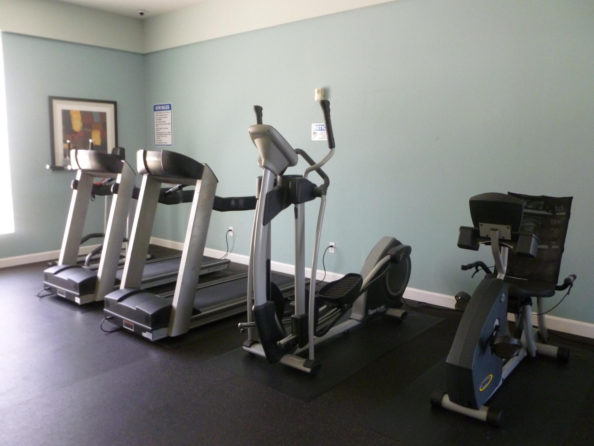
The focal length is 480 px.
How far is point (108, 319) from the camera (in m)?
3.823
